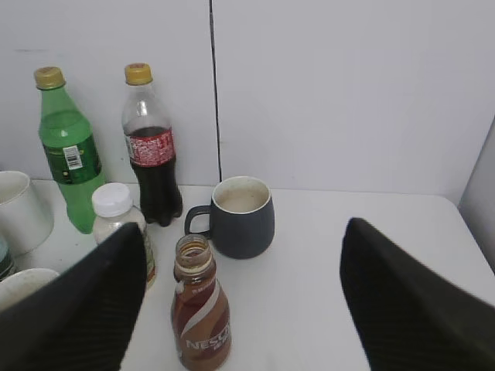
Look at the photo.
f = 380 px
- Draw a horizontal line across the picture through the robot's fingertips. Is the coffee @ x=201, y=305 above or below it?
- The coffee @ x=201, y=305 appears below the robot's fingertips in the picture.
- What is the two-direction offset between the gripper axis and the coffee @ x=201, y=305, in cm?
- The gripper should go 3.6 cm left and 16.9 cm down.
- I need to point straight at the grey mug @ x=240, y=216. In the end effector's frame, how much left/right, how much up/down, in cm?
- Go 0.2 cm left and 16.3 cm down.
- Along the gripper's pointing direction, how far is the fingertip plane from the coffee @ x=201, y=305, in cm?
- Roughly 15.3 cm.
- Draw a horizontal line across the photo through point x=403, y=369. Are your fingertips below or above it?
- The fingertips appear above point x=403, y=369 in the photo.
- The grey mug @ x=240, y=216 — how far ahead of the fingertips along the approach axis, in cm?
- Looks like 28.9 cm.
